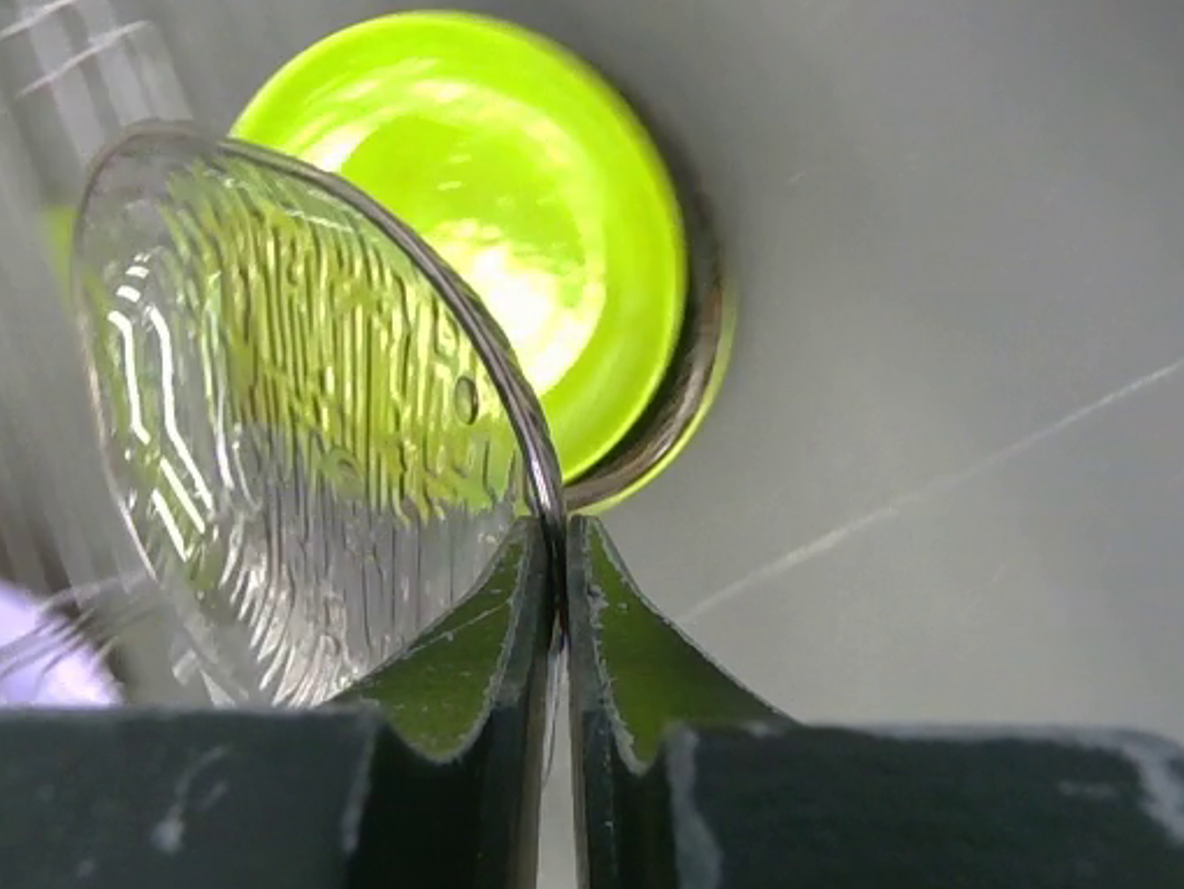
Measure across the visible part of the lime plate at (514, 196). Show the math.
True size ≈ 13.6 cm
Edge pixels: (344, 28), (667, 365)
Size in pixels = √((667 − 344)² + (365 − 28)²) = 467 px
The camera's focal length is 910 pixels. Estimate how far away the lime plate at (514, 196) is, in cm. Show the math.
Depth = focal length × true size ÷ size in pixels = 910 × 13.6 ÷ 467 = 26.5 cm
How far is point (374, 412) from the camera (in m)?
0.176
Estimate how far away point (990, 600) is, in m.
0.291
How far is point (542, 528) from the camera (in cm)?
13.5
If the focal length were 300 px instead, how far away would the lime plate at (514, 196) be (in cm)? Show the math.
Depth = focal length × true size ÷ size in pixels = 300 × 13.6 ÷ 467 = 8.7 cm
